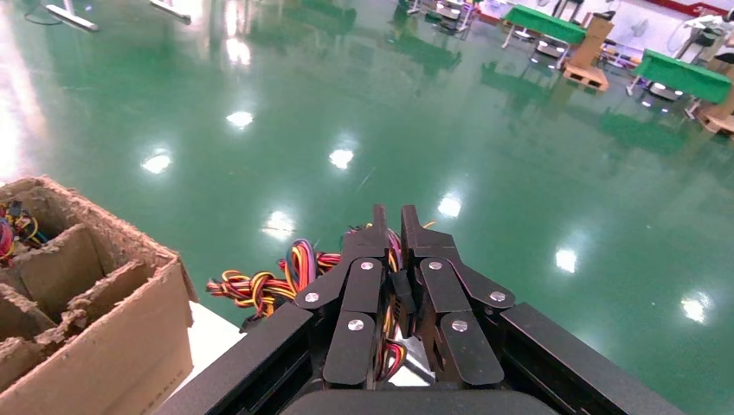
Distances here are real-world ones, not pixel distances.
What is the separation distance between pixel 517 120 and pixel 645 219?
1.488 m

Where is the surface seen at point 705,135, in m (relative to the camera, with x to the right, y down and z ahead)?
(4.592, -1.049, 5.124)

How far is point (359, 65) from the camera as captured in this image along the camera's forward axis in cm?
391.0

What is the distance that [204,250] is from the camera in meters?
1.727

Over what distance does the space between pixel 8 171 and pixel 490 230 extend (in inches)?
101.64

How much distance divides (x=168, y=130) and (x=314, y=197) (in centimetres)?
102.9

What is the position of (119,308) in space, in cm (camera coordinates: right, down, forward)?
(-27.7, 10.7, 41.4)

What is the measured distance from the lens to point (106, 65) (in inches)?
106.85

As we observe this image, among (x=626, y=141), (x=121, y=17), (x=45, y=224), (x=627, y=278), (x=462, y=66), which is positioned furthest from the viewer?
(x=462, y=66)

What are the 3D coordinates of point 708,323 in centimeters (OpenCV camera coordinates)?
(197.0, 65.3, 217.7)

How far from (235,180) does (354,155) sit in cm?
83.2

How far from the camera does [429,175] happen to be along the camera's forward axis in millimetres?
2629

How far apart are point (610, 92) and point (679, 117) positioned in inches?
40.67

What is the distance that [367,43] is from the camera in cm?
460.8

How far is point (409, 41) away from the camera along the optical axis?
5.211 metres

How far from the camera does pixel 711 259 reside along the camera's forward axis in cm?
271.7

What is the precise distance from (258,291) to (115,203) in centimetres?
181.8

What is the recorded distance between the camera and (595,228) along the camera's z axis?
266.1cm

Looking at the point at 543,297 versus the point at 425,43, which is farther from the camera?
the point at 425,43

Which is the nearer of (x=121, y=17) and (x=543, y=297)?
(x=543, y=297)

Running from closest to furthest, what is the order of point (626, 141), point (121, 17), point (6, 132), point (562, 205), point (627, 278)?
point (6, 132) → point (627, 278) → point (562, 205) → point (121, 17) → point (626, 141)

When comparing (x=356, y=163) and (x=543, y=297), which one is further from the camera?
(x=356, y=163)

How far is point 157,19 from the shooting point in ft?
11.549
